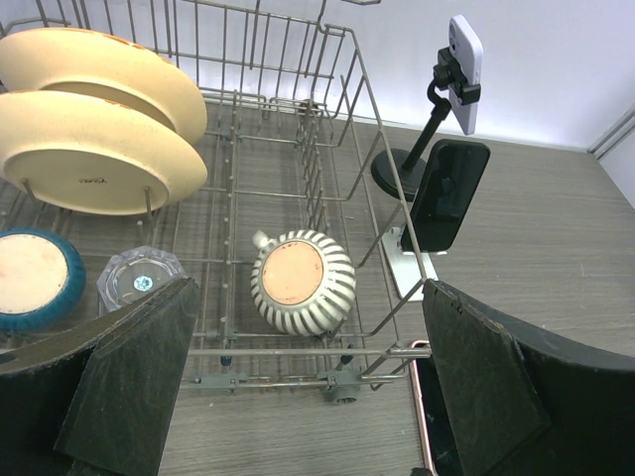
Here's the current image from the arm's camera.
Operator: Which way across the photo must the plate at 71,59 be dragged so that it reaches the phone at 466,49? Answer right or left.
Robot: Right.
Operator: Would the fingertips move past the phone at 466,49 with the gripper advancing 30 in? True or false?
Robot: True.
